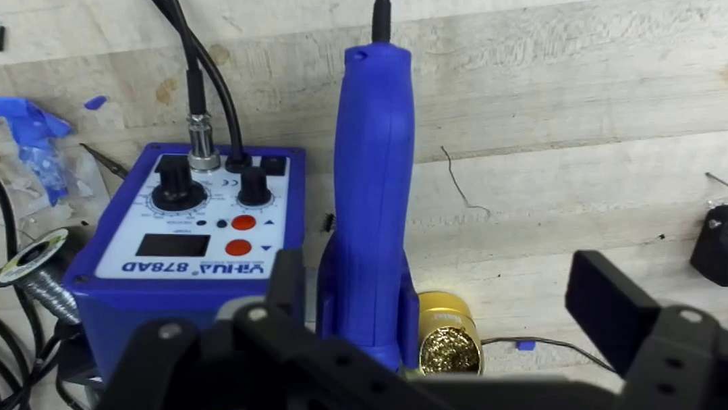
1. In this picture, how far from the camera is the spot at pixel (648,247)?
Around 39.4 centimetres
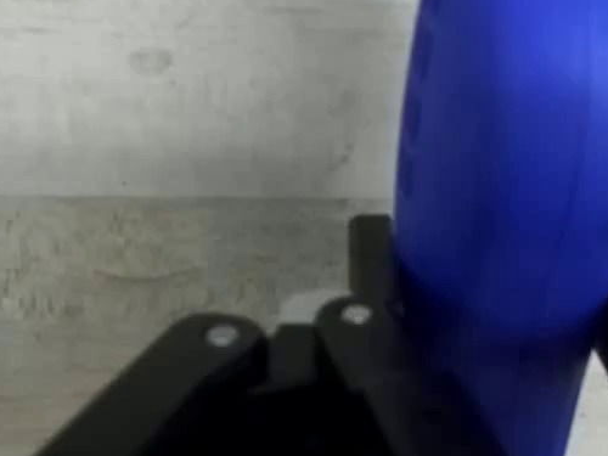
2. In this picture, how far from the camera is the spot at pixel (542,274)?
Around 13.1 centimetres
